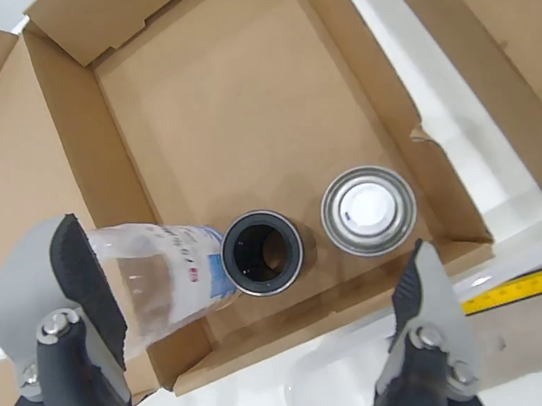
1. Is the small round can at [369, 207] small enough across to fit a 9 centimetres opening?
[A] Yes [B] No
A
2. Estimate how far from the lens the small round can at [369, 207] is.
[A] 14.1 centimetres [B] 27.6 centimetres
A
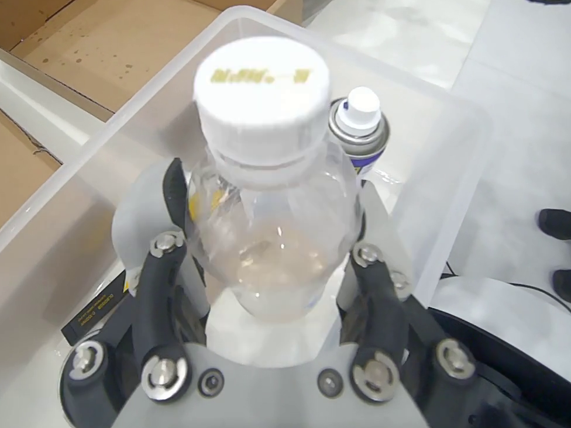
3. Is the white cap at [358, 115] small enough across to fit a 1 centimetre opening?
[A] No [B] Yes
A
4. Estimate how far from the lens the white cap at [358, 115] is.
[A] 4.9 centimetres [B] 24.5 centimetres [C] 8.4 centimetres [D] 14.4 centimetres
D
